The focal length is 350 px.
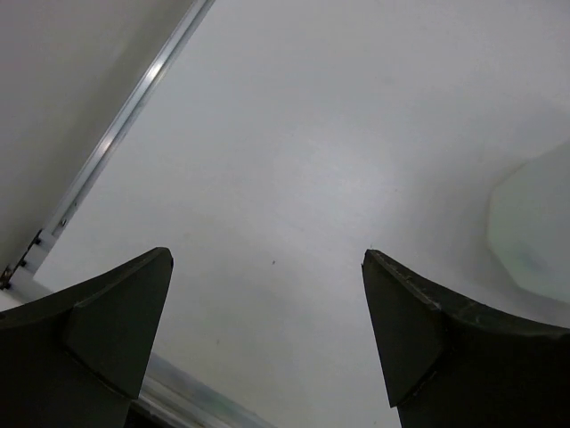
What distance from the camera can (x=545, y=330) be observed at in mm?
64

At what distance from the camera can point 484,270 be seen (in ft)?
1.297

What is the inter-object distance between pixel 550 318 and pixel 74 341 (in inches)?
18.88

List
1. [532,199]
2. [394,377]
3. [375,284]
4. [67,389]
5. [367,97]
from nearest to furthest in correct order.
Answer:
[67,389], [394,377], [375,284], [532,199], [367,97]

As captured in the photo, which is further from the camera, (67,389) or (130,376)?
(130,376)

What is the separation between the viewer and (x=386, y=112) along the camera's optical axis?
414mm

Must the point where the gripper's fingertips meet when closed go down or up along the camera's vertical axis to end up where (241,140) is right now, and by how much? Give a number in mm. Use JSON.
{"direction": "up", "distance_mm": 106}

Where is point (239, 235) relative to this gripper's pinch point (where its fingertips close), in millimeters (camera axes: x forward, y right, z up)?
(245, -39, -4)

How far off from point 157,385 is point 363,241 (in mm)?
279

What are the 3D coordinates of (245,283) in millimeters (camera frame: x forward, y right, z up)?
(388, -36, -73)

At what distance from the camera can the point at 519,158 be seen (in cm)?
41.1

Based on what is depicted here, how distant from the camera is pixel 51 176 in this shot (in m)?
0.411

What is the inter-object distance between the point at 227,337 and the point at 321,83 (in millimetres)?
312

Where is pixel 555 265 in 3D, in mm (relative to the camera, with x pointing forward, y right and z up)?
(307, 246, -43)

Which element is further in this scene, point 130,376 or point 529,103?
point 529,103

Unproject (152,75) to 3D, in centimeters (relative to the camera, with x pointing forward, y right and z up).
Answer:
(42.5, -15.4, 17.4)

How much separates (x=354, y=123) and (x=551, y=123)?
24.1 cm

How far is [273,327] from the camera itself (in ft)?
1.258

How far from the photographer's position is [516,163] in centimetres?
41.0

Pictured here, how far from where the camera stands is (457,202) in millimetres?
404

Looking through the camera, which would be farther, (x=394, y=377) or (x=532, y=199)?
(x=532, y=199)

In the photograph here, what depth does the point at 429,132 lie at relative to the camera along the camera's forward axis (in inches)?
16.25

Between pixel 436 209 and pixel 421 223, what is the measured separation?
0.024 metres

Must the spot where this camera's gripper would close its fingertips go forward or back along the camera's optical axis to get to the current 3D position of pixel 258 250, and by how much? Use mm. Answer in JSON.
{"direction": "forward", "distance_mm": 243}

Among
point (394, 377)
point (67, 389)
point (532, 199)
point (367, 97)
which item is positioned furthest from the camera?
point (367, 97)

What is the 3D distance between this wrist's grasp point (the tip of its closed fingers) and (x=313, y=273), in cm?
25.0

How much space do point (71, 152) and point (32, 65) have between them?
10.1cm
